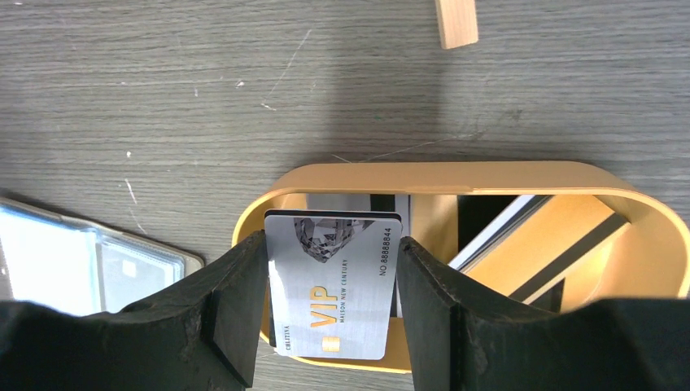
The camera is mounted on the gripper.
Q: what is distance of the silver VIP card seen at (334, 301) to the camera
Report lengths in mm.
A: 159 mm
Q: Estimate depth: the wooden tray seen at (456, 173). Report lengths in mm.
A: 150 mm
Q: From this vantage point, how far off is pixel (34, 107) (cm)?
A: 20.7 cm
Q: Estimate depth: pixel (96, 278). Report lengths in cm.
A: 24.2 cm
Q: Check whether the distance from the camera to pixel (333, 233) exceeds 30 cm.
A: no
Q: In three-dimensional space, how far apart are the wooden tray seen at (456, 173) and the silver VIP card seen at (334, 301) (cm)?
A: 7.8 cm
